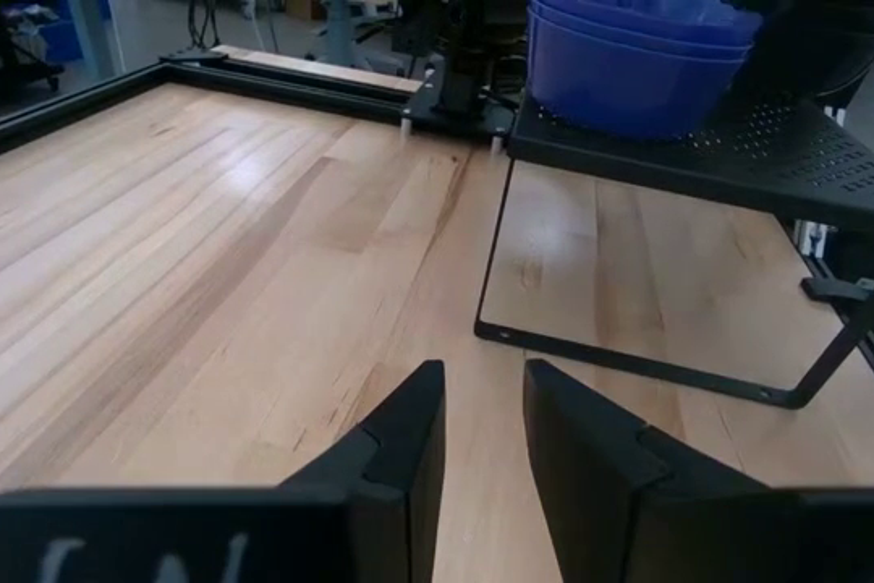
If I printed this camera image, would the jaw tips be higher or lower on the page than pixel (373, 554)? higher
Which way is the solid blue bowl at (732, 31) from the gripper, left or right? right
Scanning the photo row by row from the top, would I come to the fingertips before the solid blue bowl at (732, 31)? no
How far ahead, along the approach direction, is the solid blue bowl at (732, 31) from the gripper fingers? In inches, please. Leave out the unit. 6.8
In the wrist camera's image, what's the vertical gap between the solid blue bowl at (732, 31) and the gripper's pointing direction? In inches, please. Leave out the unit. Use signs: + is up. +3.5
